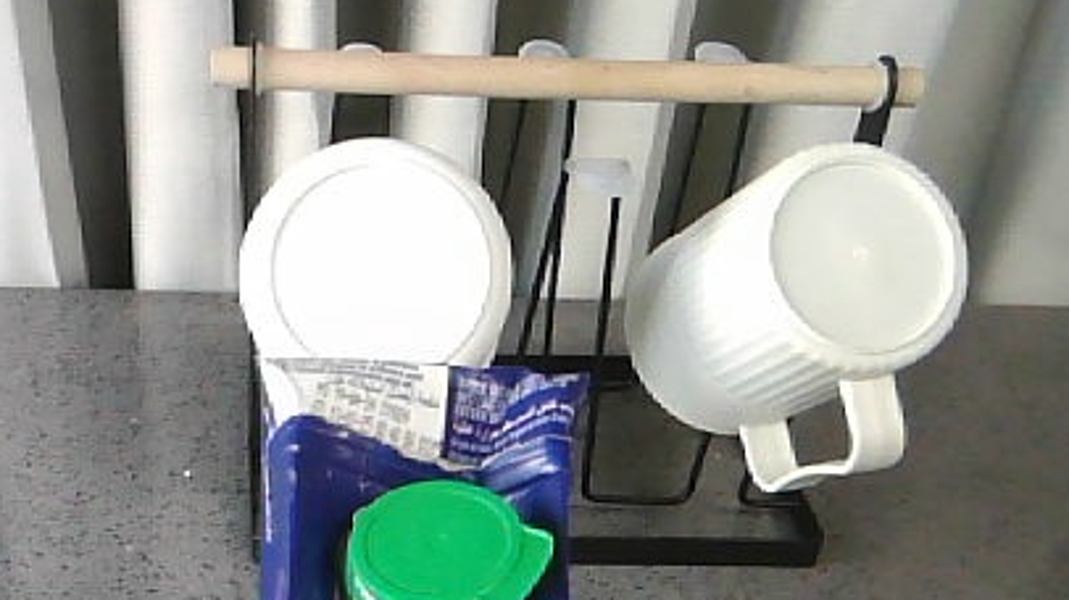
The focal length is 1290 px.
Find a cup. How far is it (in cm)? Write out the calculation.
Location: (809, 285)
Opposite edges: (684, 419), (960, 226)
Apparent size = sqrt((960 - 684)^2 + (419 - 226)^2) = 337 px
Real size: about 11.1 cm
Depth = focal length * real size / apparent size = 1290 * 11.1 / 337 = 42.5 cm
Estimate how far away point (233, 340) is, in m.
0.608
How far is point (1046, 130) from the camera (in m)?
0.642
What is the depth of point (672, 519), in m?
0.516
